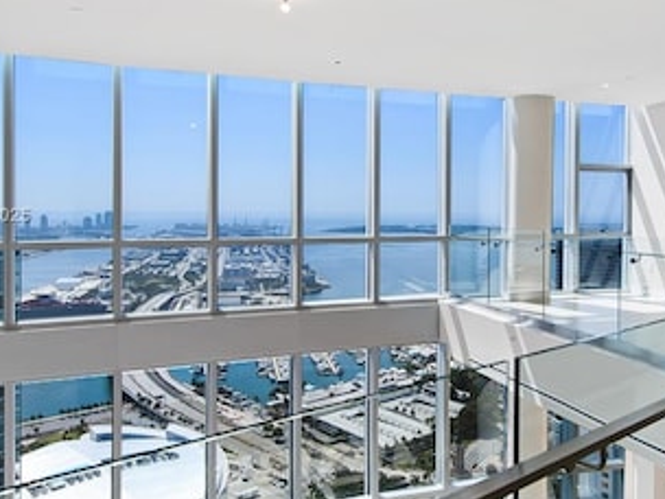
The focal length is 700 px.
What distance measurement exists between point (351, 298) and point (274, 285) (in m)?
0.97

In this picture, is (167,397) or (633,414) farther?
(167,397)

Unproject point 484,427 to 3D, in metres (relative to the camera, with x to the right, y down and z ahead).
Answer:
(0.45, 0.52, 2.03)

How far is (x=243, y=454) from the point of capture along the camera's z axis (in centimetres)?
199

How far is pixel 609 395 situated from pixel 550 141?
7257 millimetres

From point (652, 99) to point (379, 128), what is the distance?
3.78m

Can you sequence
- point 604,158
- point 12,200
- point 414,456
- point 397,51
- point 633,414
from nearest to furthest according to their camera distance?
point 633,414
point 414,456
point 397,51
point 12,200
point 604,158

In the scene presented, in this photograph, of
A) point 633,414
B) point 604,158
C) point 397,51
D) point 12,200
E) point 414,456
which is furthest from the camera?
point 604,158

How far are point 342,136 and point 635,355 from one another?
6.84 meters

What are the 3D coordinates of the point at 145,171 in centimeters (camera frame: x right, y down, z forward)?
(-201, -88, 817)

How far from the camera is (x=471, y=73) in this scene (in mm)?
7299

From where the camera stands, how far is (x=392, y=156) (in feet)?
29.2

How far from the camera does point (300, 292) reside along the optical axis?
8.74 metres

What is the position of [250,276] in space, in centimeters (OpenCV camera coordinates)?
(-92, 31, 861)

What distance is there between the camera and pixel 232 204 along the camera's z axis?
8.46m

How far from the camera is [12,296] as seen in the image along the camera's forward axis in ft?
25.6

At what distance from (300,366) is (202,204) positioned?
2.26 m

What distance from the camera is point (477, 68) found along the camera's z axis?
23.1 ft

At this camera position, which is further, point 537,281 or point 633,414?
point 537,281

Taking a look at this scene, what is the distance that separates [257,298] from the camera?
8.66 metres

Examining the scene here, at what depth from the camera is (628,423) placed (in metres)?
1.64

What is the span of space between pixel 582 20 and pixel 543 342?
133 inches
